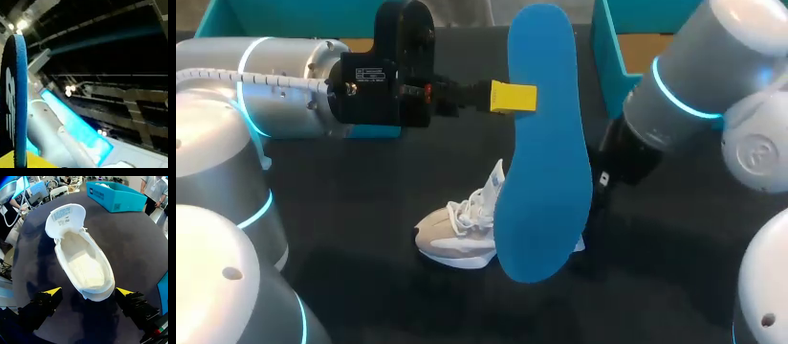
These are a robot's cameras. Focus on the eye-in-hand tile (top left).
How far is pixel [17, 7] from me, looking through this camera in feet? A rough figure will do.

21 feet

From the viewpoint of this shot, is pixel [49, 21] under 12 feet away? (yes/no)

no

I need the actual distance from pixel [75, 118] to pixel [49, 21], not the on-screen one. Answer in feet. A rough figure will do.

17 feet

How far would I have to move to get from pixel [33, 51] to pixel [117, 36] in a straight line in feet? A rough figure will do.

14 feet

